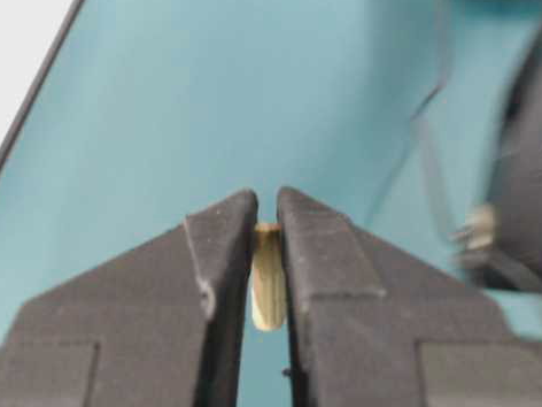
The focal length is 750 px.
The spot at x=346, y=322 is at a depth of nine centimetres.
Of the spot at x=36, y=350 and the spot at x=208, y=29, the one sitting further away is the spot at x=208, y=29.
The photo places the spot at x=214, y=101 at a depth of forty-nine centimetres.
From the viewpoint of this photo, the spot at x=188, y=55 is fifty-one centimetres away.
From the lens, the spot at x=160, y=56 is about fifty-two centimetres away.
